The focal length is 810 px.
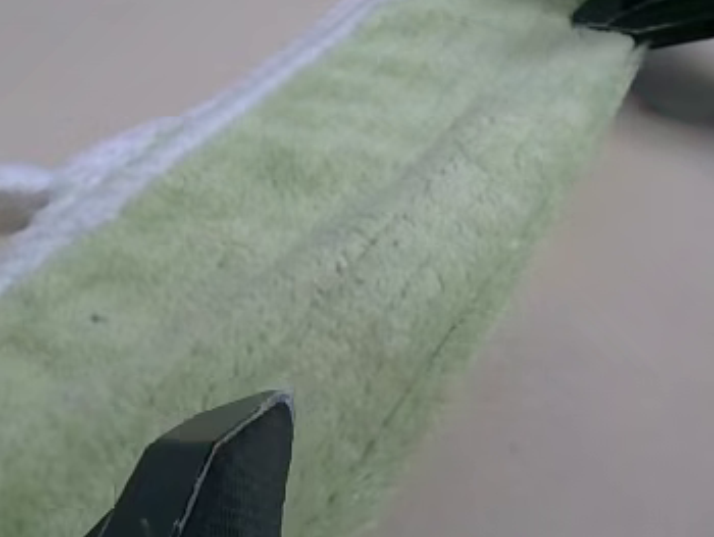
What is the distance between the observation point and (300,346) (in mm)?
172

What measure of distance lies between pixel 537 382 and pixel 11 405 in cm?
11.1

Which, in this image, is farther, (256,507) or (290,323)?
(290,323)

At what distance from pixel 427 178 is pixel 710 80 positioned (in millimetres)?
144

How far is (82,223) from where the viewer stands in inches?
8.32

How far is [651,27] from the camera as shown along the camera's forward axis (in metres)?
0.28

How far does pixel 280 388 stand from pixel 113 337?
4.1 cm

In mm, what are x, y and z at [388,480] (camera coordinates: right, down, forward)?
(6, 43, 159)

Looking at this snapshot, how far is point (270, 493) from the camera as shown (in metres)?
0.09

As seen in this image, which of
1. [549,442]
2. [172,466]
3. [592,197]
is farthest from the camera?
[592,197]

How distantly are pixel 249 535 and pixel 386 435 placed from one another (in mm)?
81

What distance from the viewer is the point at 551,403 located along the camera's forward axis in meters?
0.18

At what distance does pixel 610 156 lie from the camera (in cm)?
25.7

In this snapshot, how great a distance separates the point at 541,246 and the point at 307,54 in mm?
117

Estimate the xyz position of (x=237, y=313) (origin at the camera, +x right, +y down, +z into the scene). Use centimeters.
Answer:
(-2.6, 1.0, 18.1)

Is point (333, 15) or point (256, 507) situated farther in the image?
point (333, 15)

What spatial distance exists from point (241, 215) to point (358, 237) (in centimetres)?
3.5

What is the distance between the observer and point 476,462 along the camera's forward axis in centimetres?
16.5

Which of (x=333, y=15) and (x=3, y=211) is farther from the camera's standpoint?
(x=333, y=15)

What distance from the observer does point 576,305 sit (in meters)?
0.20

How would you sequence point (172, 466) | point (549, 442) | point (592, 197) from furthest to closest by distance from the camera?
point (592, 197), point (549, 442), point (172, 466)

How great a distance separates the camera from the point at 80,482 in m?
0.15

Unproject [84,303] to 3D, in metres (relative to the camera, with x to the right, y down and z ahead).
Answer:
(-0.061, 0.008, 0.190)
